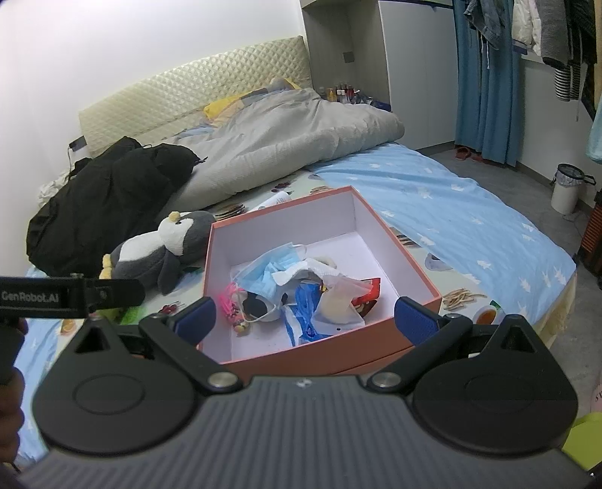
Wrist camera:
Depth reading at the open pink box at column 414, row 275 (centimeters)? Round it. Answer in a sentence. Relative to the camera, the open pink box at column 414, row 275 sits at a depth of 37 centimeters.
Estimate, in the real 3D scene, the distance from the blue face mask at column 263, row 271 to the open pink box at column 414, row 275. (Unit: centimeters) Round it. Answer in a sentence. The actual distance between the blue face mask at column 263, row 271 and the open pink box at column 414, row 275 is close to 27 centimeters.
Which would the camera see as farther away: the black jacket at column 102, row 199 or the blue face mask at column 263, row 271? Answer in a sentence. Between the black jacket at column 102, row 199 and the blue face mask at column 263, row 271, the greater distance from the camera belongs to the black jacket.
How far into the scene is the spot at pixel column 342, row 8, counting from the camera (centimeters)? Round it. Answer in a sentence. Relative to the camera, the spot at pixel column 342, row 8 sits at a depth of 165 centimeters.
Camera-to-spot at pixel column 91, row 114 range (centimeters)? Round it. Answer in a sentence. From the viewpoint of this photo, the spot at pixel column 91, row 114 is 149 centimeters away.
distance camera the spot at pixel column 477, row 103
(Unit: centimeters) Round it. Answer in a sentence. The camera depth at the spot at pixel column 477, row 103 is 177 centimeters.
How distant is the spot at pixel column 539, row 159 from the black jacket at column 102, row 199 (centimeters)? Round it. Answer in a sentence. Measured in 3D, the distance from the black jacket at column 102, row 199 to the spot at pixel column 539, row 159 is 259 centimeters.
